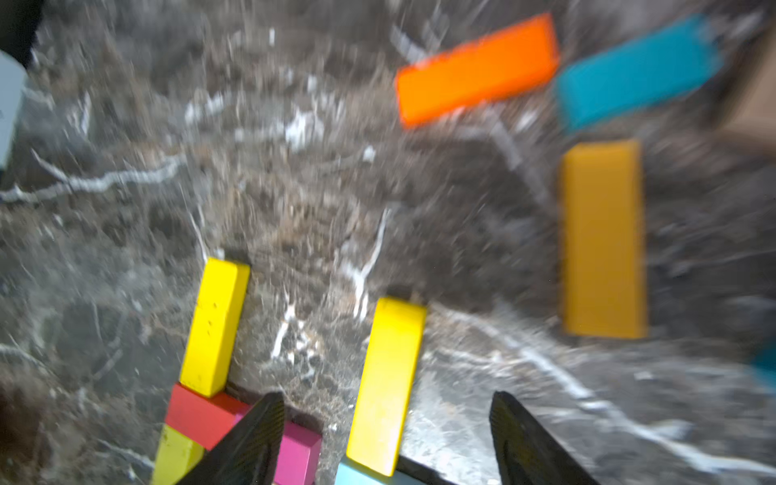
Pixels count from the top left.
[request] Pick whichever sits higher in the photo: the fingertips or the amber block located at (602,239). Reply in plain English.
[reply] In the photo, the amber block located at (602,239) appears higher than the fingertips.
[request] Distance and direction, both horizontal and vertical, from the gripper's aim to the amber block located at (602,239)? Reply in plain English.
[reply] Translate 4.3 in to the right and 1.2 in up.
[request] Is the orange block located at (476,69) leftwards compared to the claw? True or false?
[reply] false
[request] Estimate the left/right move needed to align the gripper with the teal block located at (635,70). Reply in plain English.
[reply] For the teal block located at (635,70): 5.0 in to the right.
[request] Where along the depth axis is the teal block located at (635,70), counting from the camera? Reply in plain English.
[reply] That's 5.5 in.
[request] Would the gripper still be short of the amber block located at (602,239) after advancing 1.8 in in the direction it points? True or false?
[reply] true
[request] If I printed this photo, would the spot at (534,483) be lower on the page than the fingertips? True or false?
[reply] True.
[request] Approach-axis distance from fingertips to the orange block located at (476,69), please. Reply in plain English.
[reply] The orange block located at (476,69): 5.0 in.
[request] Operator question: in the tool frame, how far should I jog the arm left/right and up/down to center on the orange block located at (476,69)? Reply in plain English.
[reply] To center the orange block located at (476,69) on the tool axis, the gripper moves 2.1 in to the right and 4.1 in up.
